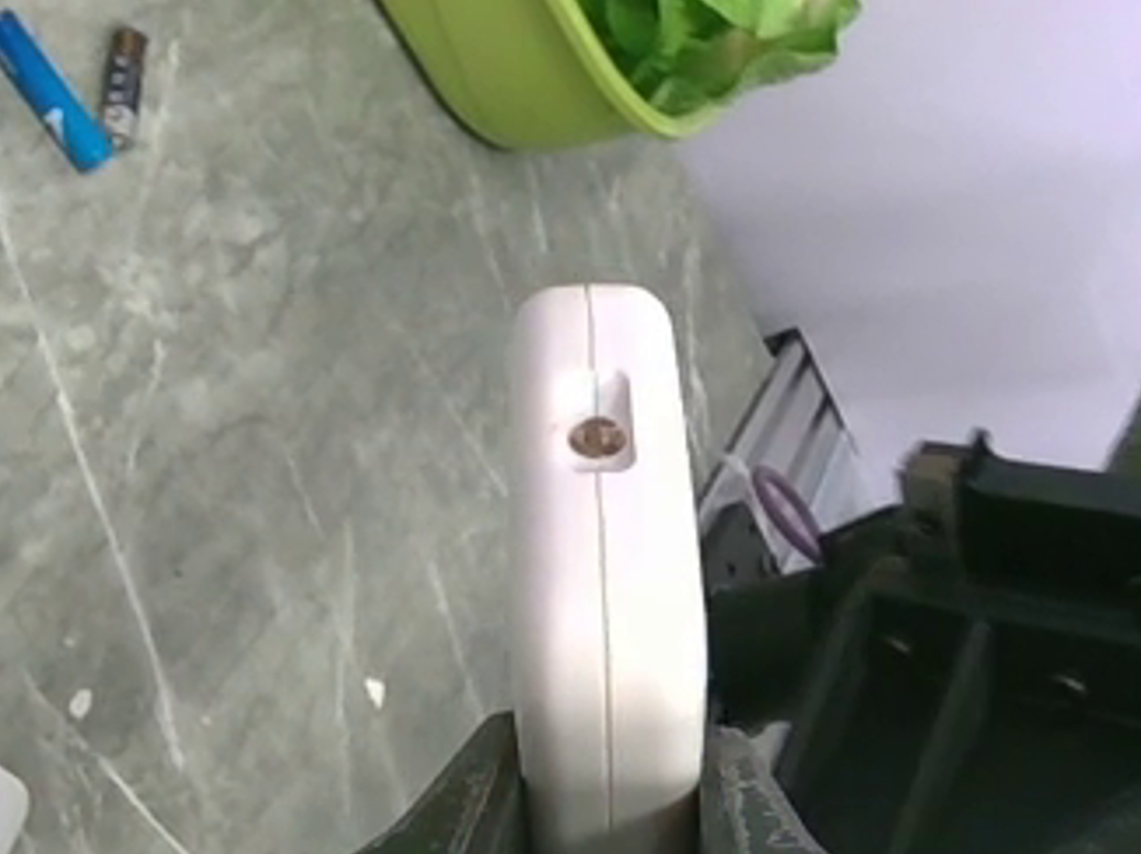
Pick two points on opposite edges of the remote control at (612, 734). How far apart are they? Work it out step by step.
Real span ≈ 1.5 cm
Edges: (519, 736), (701, 733)
Span in the image = √((701 − 519)² + (736 − 733)²) = 182 px
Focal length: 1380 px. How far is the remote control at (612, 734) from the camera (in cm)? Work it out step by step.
Distance from the camera = focal length × real span ÷ span in the image = 1380 × 1.5 ÷ 182 = 11.4 cm
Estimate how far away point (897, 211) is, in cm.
77.3
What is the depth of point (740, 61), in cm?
52.6
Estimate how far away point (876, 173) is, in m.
0.76
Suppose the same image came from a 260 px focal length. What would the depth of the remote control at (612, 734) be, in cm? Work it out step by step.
Distance from the camera = focal length × real span ÷ span in the image = 260 × 1.5 ÷ 182 = 2.1 cm
